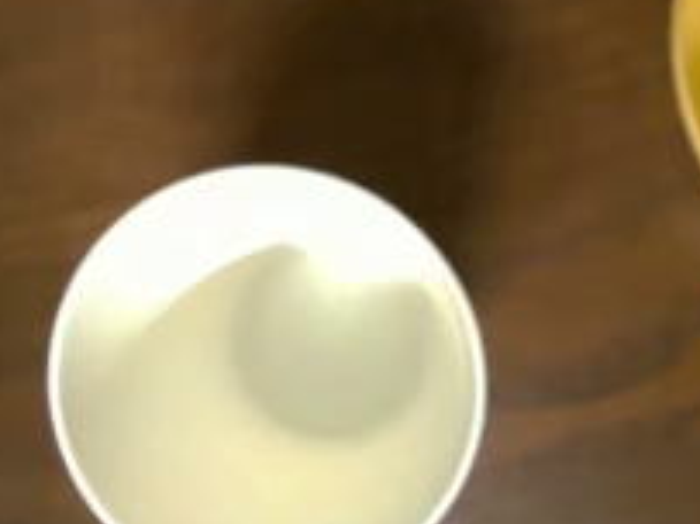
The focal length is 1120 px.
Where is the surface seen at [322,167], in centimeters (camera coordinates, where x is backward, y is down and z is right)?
(-27.7, -2.3, -0.7)

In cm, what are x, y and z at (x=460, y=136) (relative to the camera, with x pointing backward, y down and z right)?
(-27.2, -3.0, 2.7)

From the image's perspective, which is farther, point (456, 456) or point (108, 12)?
point (108, 12)

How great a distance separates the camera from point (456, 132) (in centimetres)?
27.2

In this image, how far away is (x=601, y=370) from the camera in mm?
268

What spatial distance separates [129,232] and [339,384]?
9.1 cm

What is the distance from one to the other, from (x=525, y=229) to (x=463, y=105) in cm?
3.3

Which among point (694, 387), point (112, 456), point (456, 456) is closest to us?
point (456, 456)

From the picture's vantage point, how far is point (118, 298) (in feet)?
0.707

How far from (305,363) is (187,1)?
9.5 centimetres

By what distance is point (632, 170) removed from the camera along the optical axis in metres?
0.266

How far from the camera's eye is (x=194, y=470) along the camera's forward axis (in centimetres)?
23.7

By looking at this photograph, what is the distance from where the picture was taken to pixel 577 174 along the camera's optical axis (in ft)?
0.880

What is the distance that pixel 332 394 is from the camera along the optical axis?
276 millimetres

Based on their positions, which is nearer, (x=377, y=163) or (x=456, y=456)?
(x=456, y=456)

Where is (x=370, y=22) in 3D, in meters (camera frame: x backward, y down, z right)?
(-0.274, -0.058, 0.005)

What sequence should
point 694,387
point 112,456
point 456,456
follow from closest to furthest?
1. point 456,456
2. point 112,456
3. point 694,387

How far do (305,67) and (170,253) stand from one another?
2.88 inches

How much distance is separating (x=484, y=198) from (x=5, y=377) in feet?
0.429

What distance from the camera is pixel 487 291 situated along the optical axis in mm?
272

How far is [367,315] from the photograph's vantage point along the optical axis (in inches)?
10.84

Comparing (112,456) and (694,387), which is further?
(694,387)

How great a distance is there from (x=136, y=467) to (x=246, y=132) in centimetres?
9.6
